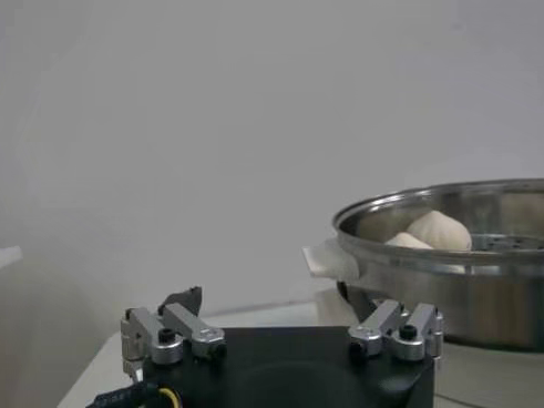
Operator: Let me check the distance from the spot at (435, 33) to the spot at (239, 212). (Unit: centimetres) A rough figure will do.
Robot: ~47 cm
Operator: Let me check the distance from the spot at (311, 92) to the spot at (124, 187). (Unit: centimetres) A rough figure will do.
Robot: ~39 cm
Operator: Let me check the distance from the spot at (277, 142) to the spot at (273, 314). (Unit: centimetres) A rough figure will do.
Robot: ~32 cm
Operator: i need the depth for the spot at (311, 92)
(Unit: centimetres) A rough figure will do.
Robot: ~65 cm
